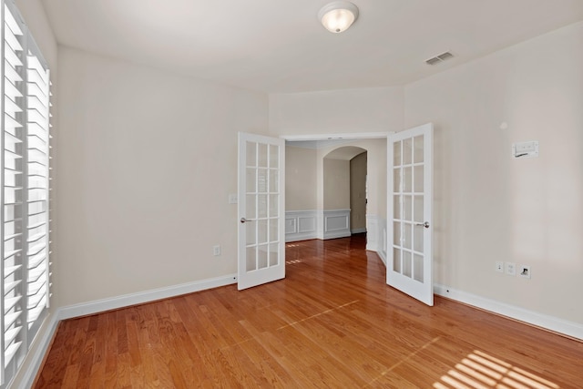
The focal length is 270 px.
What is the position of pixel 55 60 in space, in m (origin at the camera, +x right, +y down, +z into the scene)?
(-2.17, -1.23, 2.47)

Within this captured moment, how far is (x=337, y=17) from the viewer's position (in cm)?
212

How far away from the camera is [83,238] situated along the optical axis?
271 centimetres

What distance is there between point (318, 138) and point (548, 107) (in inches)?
95.5

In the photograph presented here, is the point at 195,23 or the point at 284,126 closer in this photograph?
the point at 195,23

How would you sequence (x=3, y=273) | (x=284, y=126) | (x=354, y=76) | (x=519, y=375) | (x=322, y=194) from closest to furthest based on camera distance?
(x=3, y=273) → (x=519, y=375) → (x=354, y=76) → (x=284, y=126) → (x=322, y=194)

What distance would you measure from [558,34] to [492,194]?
150cm

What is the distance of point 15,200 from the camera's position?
5.05 ft

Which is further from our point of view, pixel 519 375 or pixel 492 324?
pixel 492 324

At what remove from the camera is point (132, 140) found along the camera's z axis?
295cm

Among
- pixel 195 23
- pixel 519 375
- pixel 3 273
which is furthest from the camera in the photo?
pixel 195 23

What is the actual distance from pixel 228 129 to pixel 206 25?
143 centimetres

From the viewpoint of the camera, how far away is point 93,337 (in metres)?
2.31

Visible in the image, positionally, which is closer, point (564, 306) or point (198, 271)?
point (564, 306)

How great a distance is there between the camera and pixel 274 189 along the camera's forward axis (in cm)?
382

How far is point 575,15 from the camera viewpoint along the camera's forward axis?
7.16 feet

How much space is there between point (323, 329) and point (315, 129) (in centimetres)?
256

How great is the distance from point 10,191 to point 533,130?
4023 millimetres

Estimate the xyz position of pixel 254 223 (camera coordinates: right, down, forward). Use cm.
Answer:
(-50, 39, 364)

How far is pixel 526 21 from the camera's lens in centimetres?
226

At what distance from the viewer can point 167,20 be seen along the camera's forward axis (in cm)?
224

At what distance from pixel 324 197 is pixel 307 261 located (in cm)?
261

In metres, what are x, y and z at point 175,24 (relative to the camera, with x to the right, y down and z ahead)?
(-0.99, -1.45, 2.29)
